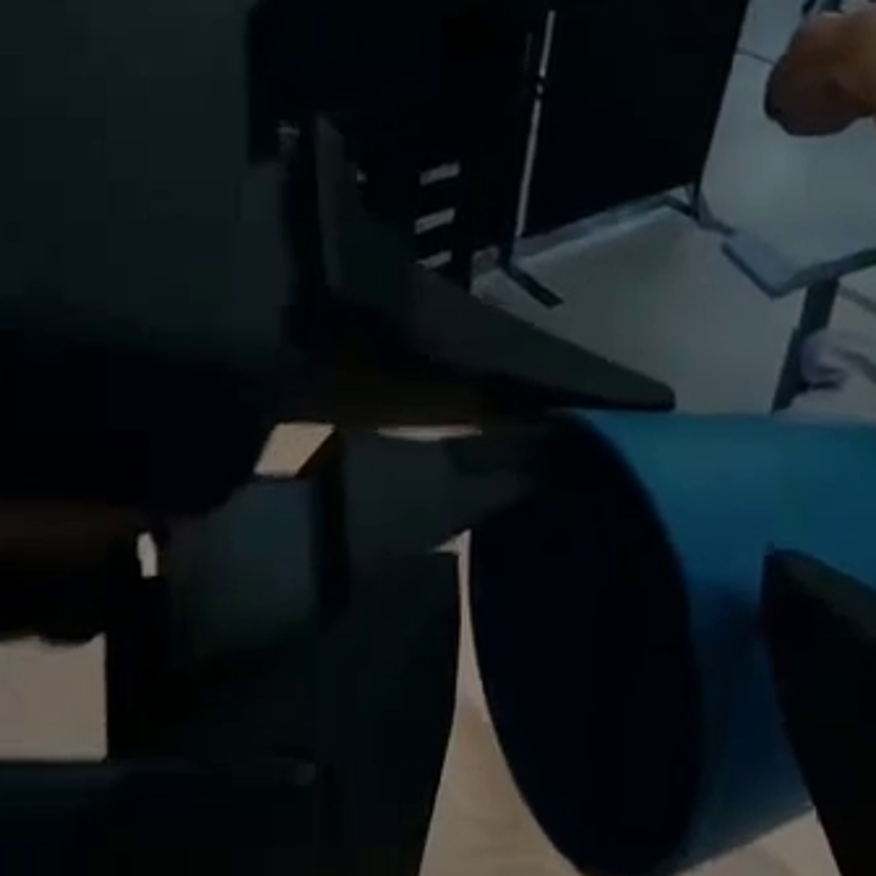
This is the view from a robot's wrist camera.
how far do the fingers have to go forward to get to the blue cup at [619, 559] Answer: Approx. 5.5 centimeters
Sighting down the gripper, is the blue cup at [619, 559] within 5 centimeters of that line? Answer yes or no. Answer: Yes
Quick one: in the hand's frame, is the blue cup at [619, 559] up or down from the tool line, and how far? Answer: Down: 2.3 centimeters
